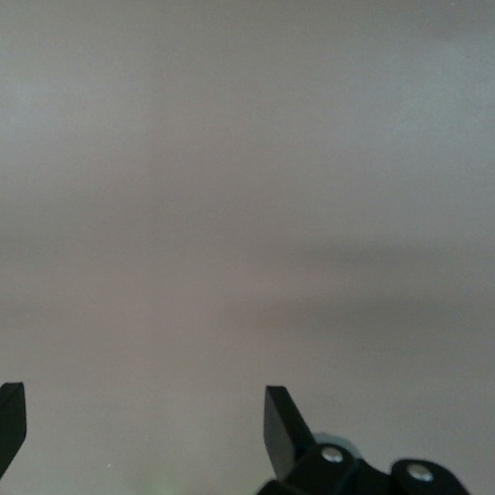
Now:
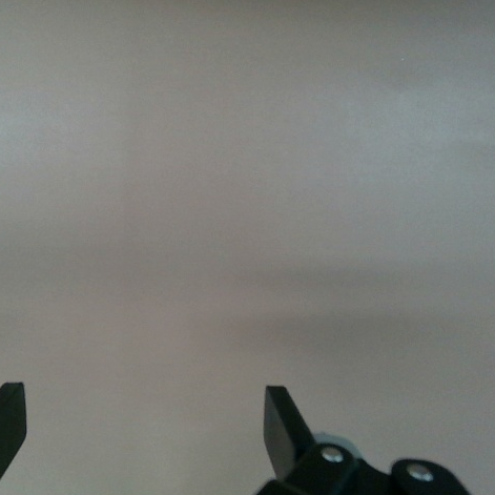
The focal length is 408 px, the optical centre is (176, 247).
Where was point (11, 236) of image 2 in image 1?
[37, 207]
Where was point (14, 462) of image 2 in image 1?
[46, 429]
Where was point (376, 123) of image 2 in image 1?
[420, 78]
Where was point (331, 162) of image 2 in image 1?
[369, 122]
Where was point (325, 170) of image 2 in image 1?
[362, 131]
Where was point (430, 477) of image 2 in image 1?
on the gripper
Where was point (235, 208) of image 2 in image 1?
[266, 174]
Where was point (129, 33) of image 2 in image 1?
out of view
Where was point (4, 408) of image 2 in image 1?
on the gripper
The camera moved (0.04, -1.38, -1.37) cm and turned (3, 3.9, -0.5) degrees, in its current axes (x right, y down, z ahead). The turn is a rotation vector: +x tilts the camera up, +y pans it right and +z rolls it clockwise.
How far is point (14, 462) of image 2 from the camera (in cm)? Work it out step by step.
Match in image 1: (46, 429)
Lens distortion: small
With the camera's turn undone = (46, 429) rotated by (-3, -3.9, 0.5) degrees = (9, 459)
Shift in x = 9 - 14 = -5 px, too small to triangulate
Depth by eye ~ 61.1 cm
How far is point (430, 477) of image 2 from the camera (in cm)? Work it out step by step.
Match in image 1: it moves with the camera, so can't triangulate
Depth by eye ~ 9.3 cm
